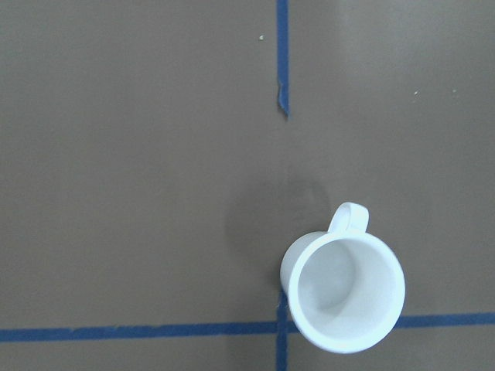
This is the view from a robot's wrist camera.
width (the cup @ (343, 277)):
84 millimeters
